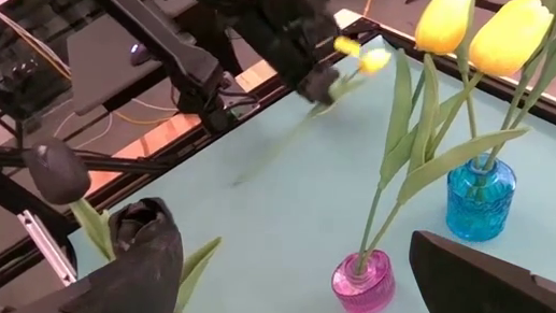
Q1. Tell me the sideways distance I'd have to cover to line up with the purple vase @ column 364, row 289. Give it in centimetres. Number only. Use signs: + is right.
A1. +8.3

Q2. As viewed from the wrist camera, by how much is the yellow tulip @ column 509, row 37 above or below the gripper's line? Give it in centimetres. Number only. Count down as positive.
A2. -6.8

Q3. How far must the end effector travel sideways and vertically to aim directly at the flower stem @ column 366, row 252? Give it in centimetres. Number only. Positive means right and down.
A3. [+8.5, +12.9]

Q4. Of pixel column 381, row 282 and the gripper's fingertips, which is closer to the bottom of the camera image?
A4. pixel column 381, row 282

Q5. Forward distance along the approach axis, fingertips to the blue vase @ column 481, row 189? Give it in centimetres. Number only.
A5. 23.7

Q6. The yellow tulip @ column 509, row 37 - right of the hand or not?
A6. yes

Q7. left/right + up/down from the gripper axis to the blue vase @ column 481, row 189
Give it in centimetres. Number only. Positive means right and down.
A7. [+20.5, +7.2]

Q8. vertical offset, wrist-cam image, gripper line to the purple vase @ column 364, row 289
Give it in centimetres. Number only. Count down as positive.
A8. +16.6

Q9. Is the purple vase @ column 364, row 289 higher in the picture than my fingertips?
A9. no

